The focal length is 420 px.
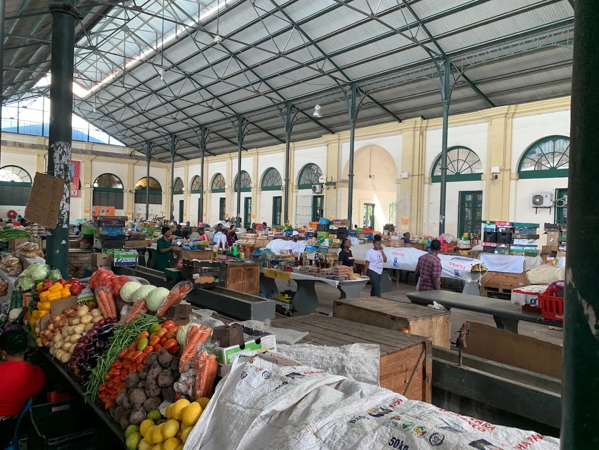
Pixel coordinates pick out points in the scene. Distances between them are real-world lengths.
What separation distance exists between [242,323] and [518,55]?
1442 centimetres

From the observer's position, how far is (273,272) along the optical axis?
805 centimetres

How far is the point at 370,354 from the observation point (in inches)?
102

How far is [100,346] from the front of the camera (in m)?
3.08

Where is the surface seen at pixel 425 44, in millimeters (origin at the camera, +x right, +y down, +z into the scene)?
(4225, -6046, 14070)

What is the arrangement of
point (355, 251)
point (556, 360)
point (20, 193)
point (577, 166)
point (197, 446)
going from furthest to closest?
1. point (20, 193)
2. point (355, 251)
3. point (556, 360)
4. point (197, 446)
5. point (577, 166)

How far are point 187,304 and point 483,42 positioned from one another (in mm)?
13669

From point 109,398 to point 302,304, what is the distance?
5367 mm

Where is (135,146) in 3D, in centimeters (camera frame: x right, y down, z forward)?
(-1330, -639, 3403)

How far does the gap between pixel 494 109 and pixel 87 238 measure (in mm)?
14955

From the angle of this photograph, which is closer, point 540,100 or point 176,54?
point 540,100

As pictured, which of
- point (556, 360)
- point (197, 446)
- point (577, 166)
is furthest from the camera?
point (556, 360)

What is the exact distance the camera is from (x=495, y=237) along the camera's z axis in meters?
10.9

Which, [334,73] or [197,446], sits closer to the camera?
[197,446]

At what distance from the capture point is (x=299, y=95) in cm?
1958

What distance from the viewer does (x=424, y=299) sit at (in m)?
5.66

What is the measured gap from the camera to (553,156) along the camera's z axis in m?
15.0

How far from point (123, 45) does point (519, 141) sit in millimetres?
18712

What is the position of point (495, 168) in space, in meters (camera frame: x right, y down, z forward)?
(7.52, -2.17, 16.05)

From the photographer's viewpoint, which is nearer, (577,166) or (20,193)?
(577,166)

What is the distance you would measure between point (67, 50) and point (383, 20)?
36.4ft

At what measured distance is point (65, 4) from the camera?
523 cm

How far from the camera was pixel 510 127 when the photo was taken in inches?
631
